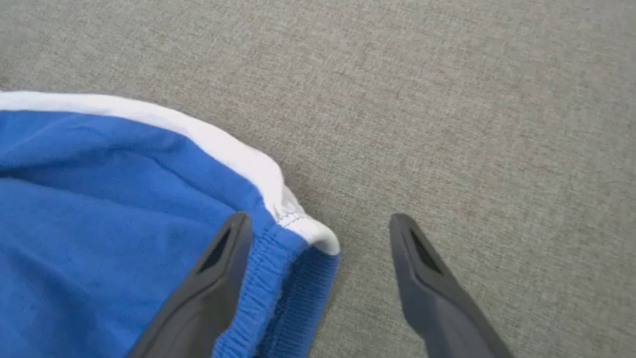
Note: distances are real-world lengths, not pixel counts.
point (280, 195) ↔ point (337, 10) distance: 124 mm
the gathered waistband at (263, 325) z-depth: 125 mm
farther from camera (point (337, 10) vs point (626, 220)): point (337, 10)
